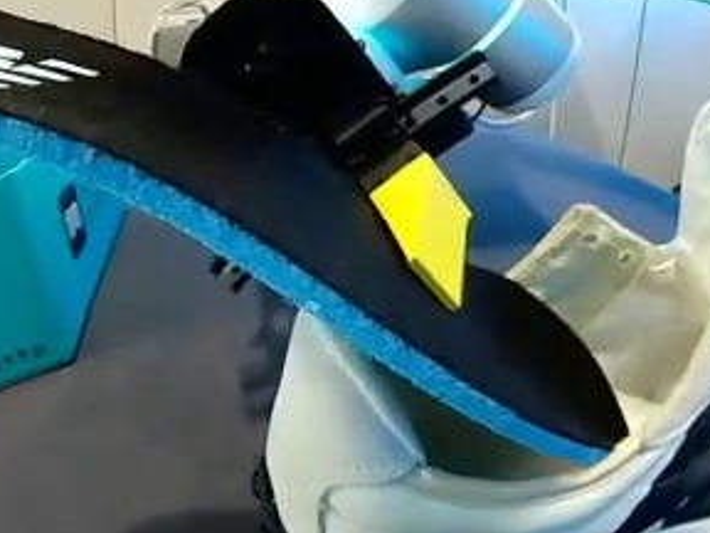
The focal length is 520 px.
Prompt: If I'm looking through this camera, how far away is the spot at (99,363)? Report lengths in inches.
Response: 13.0 inches.

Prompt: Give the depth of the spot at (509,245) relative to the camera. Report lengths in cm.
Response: 42.6 centimeters.

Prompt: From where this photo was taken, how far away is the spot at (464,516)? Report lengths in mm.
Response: 105 millimeters.

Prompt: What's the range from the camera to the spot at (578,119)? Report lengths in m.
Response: 2.304 meters.

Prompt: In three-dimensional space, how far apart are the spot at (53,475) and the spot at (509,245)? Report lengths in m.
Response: 0.375 meters.

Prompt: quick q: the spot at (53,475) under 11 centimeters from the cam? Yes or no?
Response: No.

